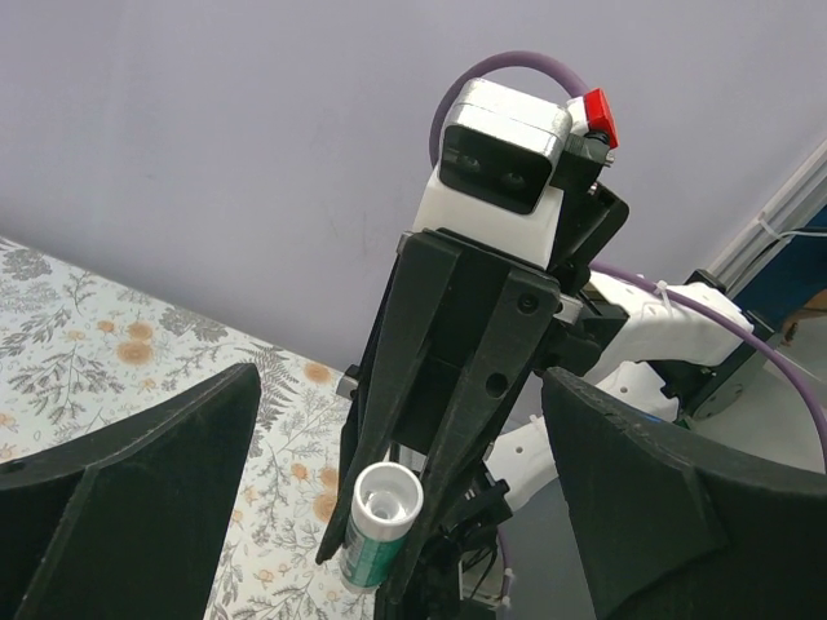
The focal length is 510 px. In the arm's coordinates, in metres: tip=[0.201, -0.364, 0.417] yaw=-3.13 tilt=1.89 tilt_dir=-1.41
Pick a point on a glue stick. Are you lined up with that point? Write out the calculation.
Glue stick: at (389, 496)
Where the gripper would land if it went straight down: (337, 484)
Gap right in the picture ~ 0.011 m
Gap up in the picture ~ -0.016 m
Picture right, in the arm's axes = (cos(yaw), sin(yaw)) = (cos(-3.13), sin(-3.13)) = (-1.000, -0.012)
Picture up, in the arm's axes = (-sin(yaw), cos(yaw)) = (0.012, -1.000)
Move = gap right * picture right + gap up * picture up = 0.011 * (-1.000, -0.012) + (-0.016) * (0.012, -1.000) = (-0.011, 0.016) m
Goal = tip + move = (0.201, -0.364) + (-0.011, 0.016) = (0.190, -0.348) m
Distance to move = sqrt((-0.011)**2 + 0.016**2) = 0.019 m
Lined up (within 0.02 m)? 0.019 < 0.02, so yes
